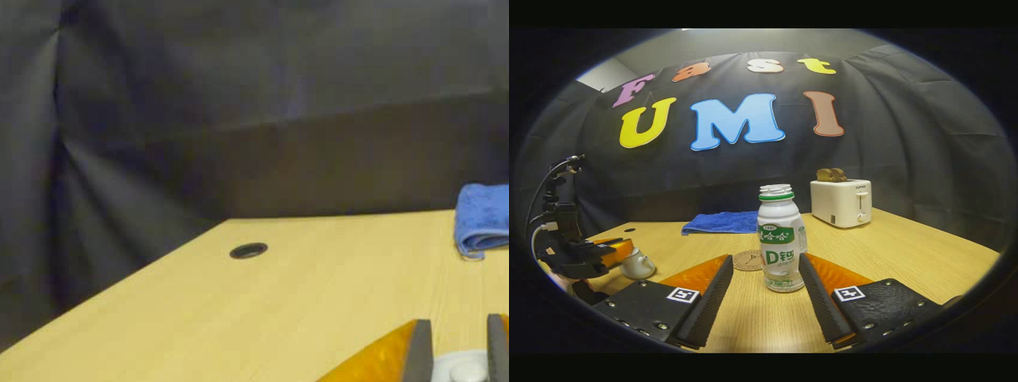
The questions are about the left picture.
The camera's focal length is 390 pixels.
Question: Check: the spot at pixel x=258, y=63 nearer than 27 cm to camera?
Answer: No

